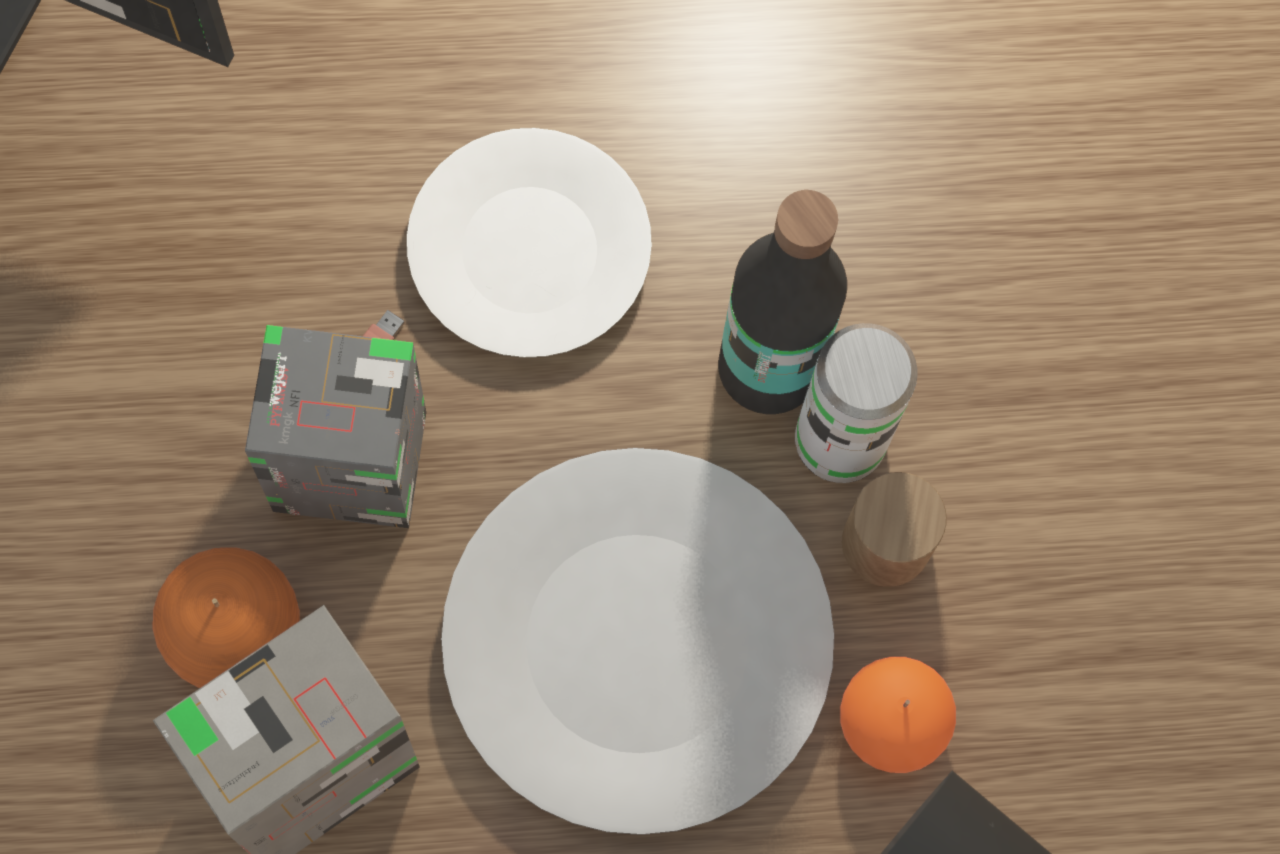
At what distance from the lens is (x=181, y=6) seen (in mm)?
1247

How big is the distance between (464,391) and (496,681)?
0.173 meters

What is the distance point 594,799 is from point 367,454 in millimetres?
230

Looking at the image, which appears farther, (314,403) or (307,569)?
(307,569)

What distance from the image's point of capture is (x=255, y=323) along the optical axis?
1.397 meters

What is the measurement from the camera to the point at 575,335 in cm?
138.3

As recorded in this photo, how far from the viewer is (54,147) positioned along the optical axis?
1424mm

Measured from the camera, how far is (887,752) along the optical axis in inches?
50.70

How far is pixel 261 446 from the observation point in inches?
48.98

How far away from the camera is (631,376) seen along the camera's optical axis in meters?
1.394

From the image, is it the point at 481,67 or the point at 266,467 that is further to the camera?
the point at 481,67

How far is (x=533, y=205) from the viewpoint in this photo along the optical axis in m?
1.418

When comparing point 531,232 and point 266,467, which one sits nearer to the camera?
point 266,467

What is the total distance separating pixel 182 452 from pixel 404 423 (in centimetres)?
17.3

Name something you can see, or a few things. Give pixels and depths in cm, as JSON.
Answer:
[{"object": "box", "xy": [290, 739], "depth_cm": 116.2}, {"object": "bottle", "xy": [783, 307], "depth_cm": 123.9}]

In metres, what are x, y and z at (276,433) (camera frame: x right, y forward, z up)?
(-0.188, 1.246, -0.003)

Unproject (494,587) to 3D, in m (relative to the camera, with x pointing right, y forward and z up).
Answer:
(-0.081, 1.343, -0.090)

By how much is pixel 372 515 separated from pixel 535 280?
17.2 centimetres
